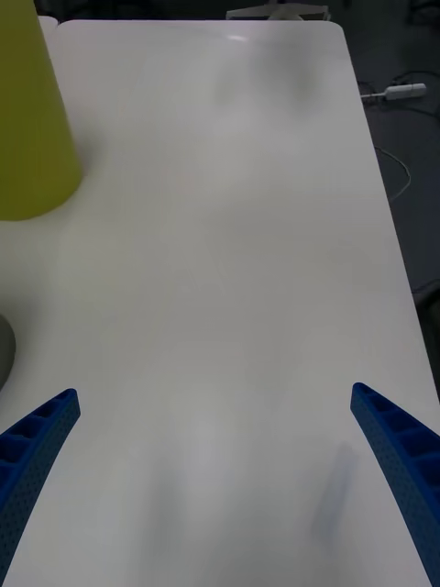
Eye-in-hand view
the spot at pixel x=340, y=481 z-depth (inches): 12.3
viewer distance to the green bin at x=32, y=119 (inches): 15.3
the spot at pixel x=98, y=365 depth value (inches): 14.6
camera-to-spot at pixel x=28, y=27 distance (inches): 13.5
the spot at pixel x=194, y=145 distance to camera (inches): 21.5
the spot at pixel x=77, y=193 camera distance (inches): 19.6
